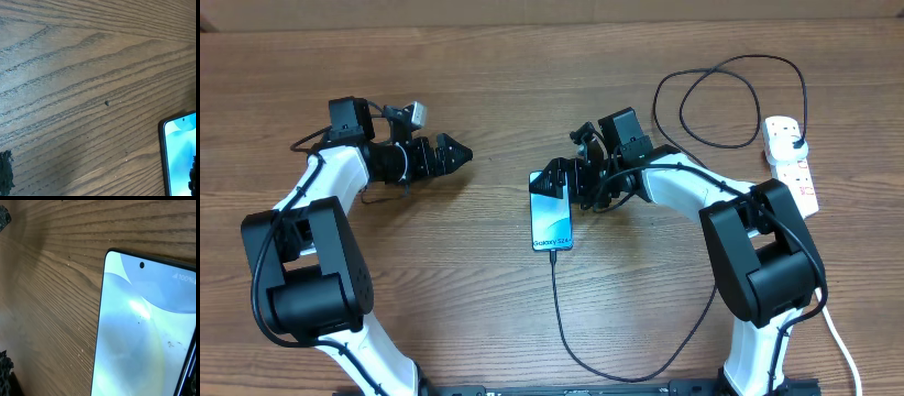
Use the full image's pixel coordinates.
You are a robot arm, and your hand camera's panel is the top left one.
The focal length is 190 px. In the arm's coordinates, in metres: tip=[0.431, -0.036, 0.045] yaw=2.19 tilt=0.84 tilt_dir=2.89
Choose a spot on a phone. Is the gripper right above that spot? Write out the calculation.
Phone: pixel (179, 151)
Spot straight below the gripper: (52, 147)
Offset right in the image ≈ 0.165 m
Offset up in the image ≈ -0.025 m
Image right, in the arm's axes = (cos(yaw), sin(yaw)) = (cos(2.19), sin(2.19)) = (-0.580, 0.814)
Image up, in the arm's axes = (-sin(yaw), cos(yaw)) = (-0.814, -0.580)
Move = offset right * image right + offset up * image up = 0.165 * (-0.580, 0.814) + (-0.025) * (-0.814, -0.580) = (-0.075, 0.149) m
New position = tip + move = (0.431, -0.036) + (-0.075, 0.149) = (0.356, 0.113) m
Length of the move = sqrt((-0.075)^2 + 0.149^2) = 0.167 m
Lined up (within 0.02 m)? 0.167 >= 0.02, so no
